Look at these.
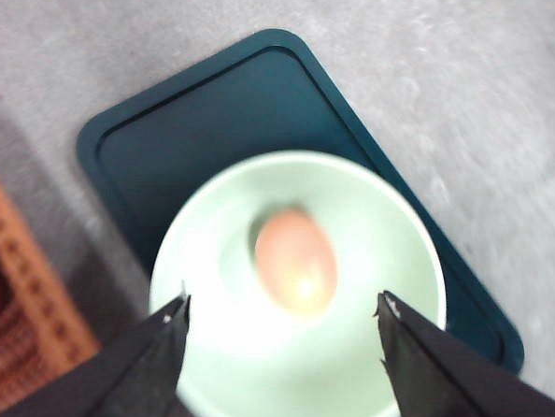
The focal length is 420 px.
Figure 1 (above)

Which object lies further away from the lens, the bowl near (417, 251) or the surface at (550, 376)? surface at (550, 376)
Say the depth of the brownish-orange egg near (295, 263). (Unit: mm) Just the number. 239
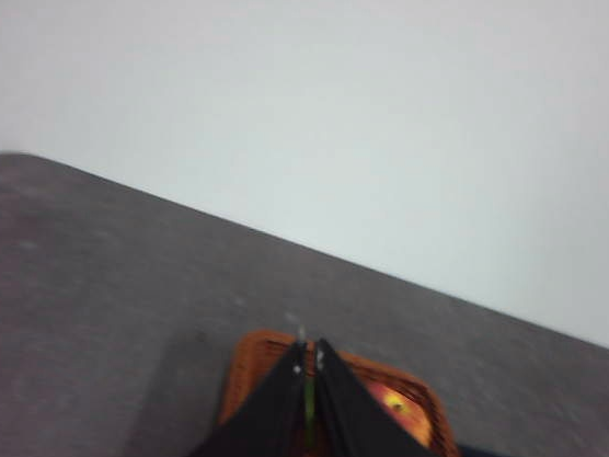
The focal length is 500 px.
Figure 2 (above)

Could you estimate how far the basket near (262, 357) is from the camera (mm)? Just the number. 449
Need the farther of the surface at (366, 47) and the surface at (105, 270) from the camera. surface at (366, 47)
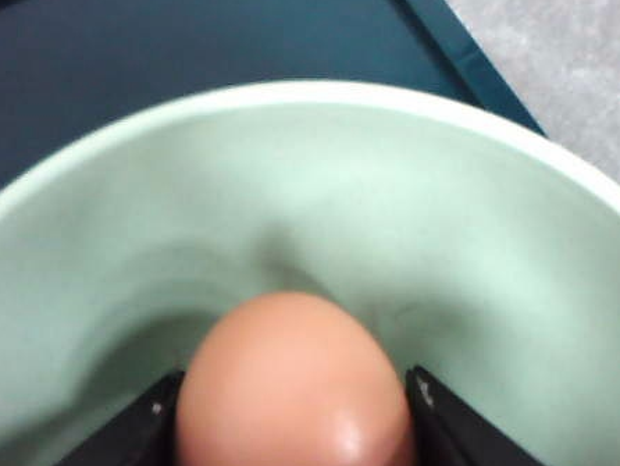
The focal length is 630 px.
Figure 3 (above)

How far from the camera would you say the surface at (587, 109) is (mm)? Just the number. 180
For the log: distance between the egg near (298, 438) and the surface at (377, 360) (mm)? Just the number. 22
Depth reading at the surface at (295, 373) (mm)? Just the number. 102
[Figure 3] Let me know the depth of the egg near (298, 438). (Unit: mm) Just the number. 98
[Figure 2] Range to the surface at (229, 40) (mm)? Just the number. 664
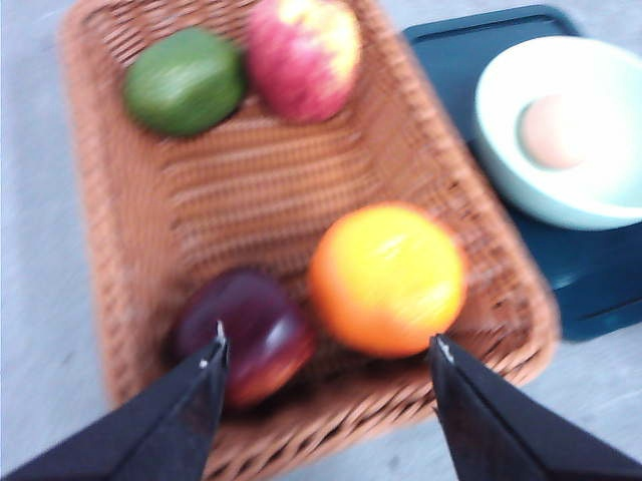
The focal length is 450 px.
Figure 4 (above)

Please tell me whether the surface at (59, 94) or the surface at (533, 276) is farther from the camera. surface at (59, 94)
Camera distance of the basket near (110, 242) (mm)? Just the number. 212
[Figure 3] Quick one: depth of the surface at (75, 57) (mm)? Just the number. 162
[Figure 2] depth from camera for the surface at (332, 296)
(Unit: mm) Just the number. 689
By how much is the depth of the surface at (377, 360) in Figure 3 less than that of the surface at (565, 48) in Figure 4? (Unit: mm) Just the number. 207
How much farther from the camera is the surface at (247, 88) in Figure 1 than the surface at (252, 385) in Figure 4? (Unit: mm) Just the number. 90
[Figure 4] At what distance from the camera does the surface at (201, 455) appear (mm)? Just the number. 103
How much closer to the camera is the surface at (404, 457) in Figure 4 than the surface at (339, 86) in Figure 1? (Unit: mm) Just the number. 51
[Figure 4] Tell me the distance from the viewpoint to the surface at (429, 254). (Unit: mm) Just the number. 213
